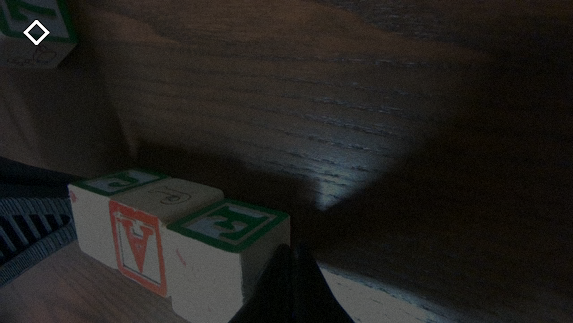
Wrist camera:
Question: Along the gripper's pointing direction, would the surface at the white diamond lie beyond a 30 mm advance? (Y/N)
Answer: Y.

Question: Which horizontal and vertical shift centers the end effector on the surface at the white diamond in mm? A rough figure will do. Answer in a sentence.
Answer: Move the gripper 113 mm left and 70 mm up.

